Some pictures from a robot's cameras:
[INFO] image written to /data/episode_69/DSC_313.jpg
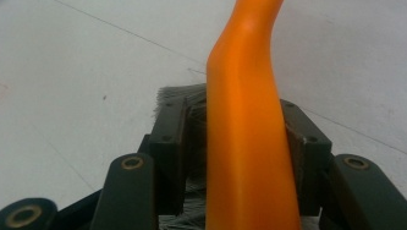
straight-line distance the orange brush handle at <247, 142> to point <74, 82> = 15.6 centimeters
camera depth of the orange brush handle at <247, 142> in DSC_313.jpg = 7.8 centimeters
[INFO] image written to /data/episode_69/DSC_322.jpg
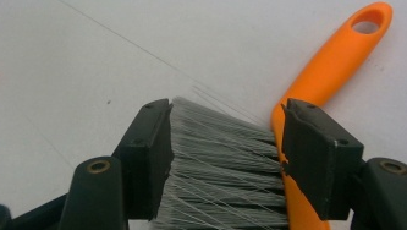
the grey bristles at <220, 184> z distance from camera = 14.0 centimeters
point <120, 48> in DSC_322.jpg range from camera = 20.7 centimeters
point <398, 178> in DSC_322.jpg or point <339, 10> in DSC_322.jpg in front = point <398, 178> in DSC_322.jpg
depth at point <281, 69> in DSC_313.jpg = 13.5 centimeters
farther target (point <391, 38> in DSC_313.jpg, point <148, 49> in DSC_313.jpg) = point <148, 49> in DSC_313.jpg
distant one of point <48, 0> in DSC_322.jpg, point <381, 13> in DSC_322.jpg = point <48, 0> in DSC_322.jpg
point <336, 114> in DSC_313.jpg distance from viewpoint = 11.8 centimeters
